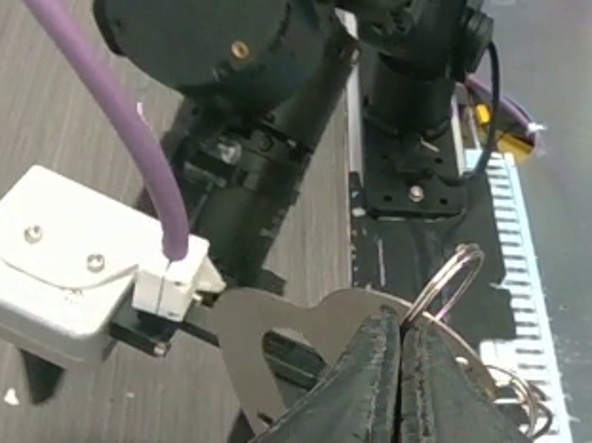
Please verify whether the lens is less than 20 centimeters from point (195, 181).
no
Pick the farther one: point (469, 202) or point (67, 413). Tell me briefly.
For point (469, 202) versus point (67, 413), the deeper object is point (469, 202).
Of point (564, 198) and point (473, 424), which has the smaller depth? Tell me briefly.
Weighing point (564, 198) against point (473, 424) for camera distance, the nearer is point (473, 424).
Please tell me the depth of point (288, 236) as seen from the camera. Tell me briefly.
Measured from the camera, point (288, 236) is 56.0 centimeters away.
Could you estimate how far point (297, 223) is from the camera? Tell me briefly.
The distance from the camera to point (297, 223) is 56.8 centimeters.
Point (564, 198) from point (297, 223), distance? Tell me briefly.
The distance from point (564, 198) to point (297, 223) is 20.2 centimeters.
